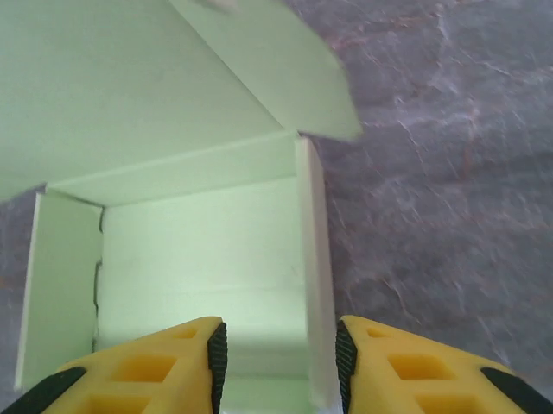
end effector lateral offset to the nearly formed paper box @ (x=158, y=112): Left 4.4 centimetres.
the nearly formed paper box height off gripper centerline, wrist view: Up 4.9 centimetres.
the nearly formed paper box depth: 12.0 centimetres.
